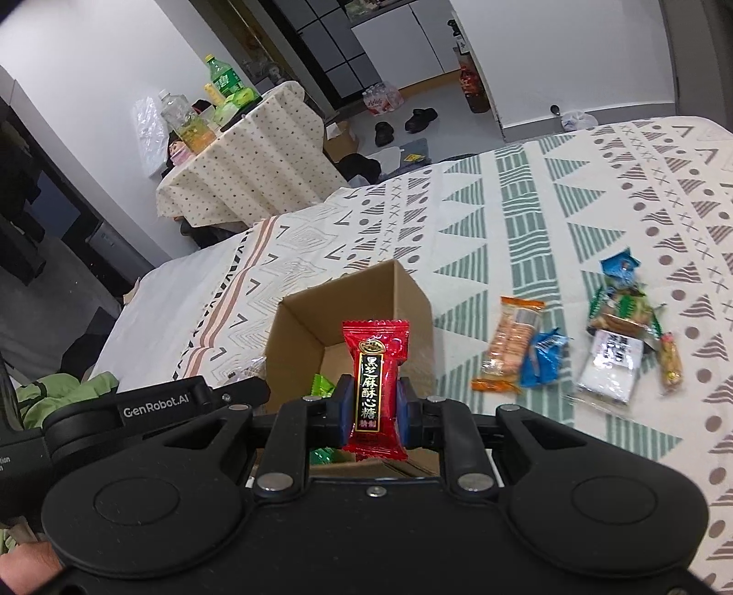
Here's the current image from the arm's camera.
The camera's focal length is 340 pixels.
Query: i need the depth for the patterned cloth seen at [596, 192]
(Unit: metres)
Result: around 0.379 m
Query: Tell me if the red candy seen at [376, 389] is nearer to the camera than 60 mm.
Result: no
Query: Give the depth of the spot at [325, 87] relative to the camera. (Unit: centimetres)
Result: around 287.9 cm
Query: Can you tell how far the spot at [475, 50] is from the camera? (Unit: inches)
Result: around 42.0 in
